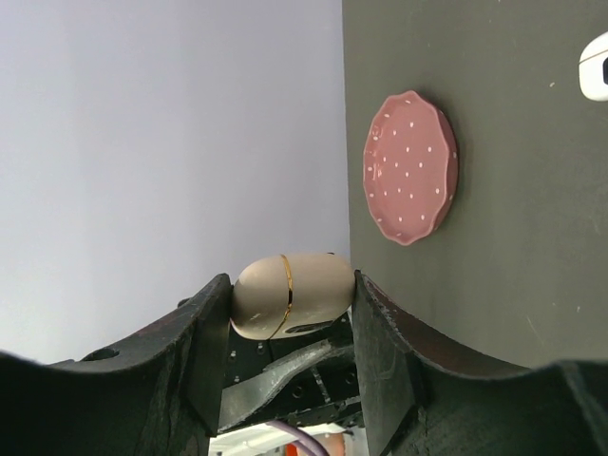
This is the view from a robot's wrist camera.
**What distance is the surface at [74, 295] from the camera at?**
The depth is 626 mm.

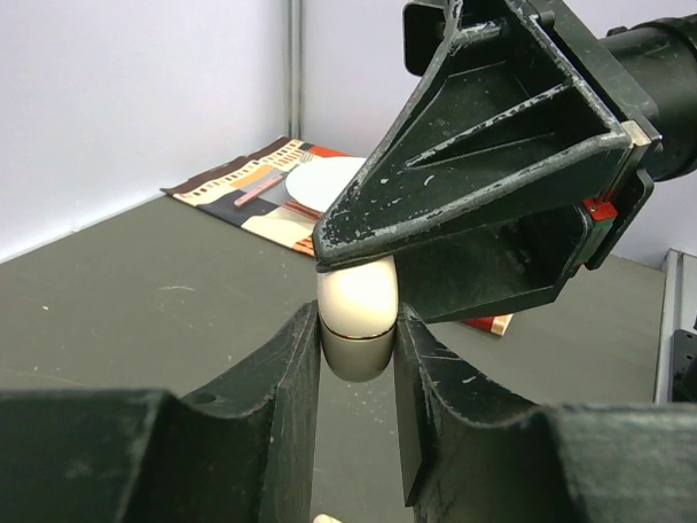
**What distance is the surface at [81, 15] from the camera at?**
The depth is 549 mm.

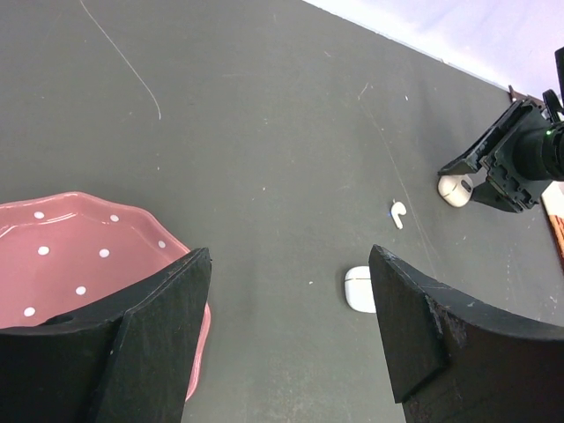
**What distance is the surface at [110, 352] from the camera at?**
The depth is 70 mm.

